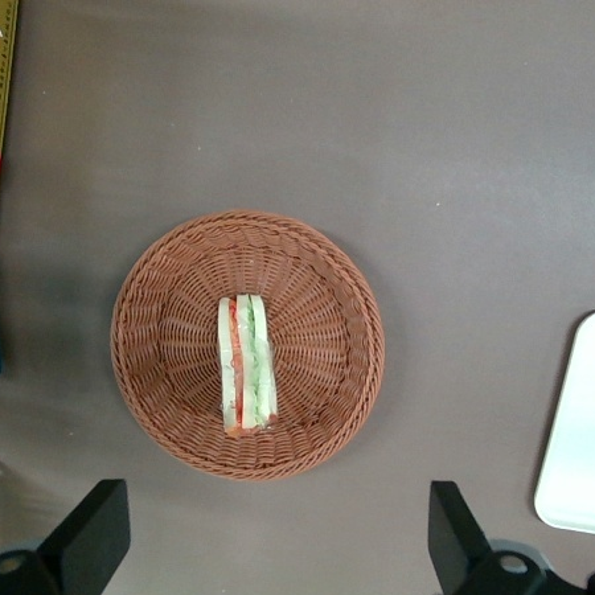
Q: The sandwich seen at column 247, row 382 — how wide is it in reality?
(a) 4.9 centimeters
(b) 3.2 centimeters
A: (a) 4.9 centimeters
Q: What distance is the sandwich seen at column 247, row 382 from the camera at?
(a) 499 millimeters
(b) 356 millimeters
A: (a) 499 millimeters
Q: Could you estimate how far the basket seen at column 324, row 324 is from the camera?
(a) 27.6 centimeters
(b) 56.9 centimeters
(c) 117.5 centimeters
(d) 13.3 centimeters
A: (b) 56.9 centimeters
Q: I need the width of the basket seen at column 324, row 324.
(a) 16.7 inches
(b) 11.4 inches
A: (b) 11.4 inches
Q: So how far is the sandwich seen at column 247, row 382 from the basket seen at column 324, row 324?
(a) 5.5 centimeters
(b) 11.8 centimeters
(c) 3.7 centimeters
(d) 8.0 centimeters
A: (b) 11.8 centimeters
